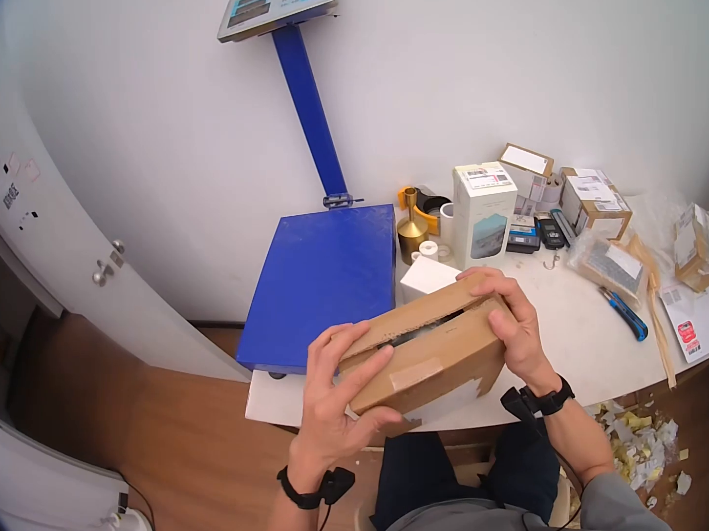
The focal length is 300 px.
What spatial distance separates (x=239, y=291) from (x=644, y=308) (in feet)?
5.001

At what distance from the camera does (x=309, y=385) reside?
30.0cm

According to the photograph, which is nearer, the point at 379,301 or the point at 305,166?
the point at 379,301

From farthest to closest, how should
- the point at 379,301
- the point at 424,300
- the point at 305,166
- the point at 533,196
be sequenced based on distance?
1. the point at 305,166
2. the point at 533,196
3. the point at 379,301
4. the point at 424,300

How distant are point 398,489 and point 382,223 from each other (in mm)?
645

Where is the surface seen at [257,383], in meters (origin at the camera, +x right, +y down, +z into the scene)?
(-0.206, 0.245, 0.573)

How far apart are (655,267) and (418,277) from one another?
0.619m

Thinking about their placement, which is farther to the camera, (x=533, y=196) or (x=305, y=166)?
(x=305, y=166)

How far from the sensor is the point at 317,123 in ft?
2.032

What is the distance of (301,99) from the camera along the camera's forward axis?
0.568 metres

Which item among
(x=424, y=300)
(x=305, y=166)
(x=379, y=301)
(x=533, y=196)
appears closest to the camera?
(x=424, y=300)

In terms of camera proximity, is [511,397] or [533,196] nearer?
[511,397]

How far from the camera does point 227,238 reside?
4.139 ft

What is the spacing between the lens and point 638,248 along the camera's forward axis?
1.626 ft

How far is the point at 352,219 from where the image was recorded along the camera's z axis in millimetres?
700

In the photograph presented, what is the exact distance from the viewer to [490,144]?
0.695 metres

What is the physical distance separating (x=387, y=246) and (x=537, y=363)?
39.3 centimetres

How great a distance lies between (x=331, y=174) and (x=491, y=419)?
2.142ft

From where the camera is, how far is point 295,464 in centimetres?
30.7

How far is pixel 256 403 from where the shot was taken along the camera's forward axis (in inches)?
21.62

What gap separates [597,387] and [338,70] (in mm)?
840

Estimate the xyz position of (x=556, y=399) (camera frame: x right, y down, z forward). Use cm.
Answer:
(25.4, 17.6, 29.3)

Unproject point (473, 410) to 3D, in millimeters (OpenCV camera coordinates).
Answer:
(205, 259, 456)
